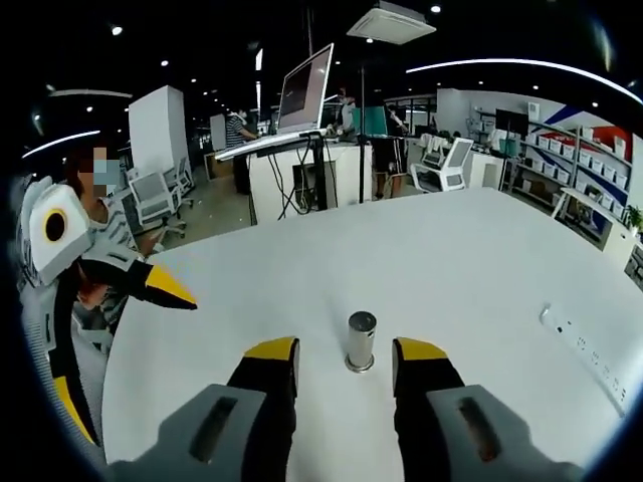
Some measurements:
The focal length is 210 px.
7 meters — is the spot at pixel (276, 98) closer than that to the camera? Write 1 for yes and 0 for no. 1
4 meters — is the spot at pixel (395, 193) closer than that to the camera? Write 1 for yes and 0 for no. 1
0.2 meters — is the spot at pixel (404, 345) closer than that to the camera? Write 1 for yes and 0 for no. 1
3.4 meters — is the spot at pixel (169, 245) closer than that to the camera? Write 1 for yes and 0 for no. 1
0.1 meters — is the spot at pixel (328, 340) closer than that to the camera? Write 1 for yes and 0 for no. 0
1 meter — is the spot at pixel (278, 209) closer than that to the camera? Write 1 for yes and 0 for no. 0
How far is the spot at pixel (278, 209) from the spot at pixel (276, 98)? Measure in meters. 3.62 meters.
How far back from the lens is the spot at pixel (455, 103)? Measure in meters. 4.07 meters.
